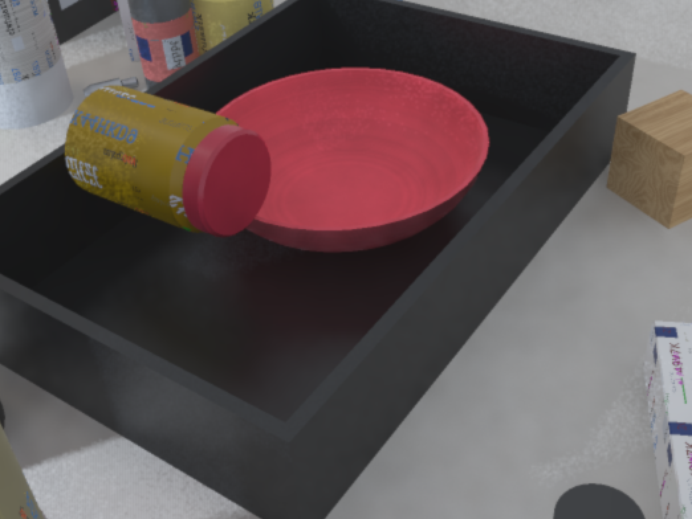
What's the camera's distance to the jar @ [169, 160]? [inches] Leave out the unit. 19.1
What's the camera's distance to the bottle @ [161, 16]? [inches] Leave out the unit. 27.8
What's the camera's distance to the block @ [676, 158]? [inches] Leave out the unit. 22.0
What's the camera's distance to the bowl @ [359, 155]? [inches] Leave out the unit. 25.9
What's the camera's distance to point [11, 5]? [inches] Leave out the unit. 26.4
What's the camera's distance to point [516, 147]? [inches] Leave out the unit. 26.1
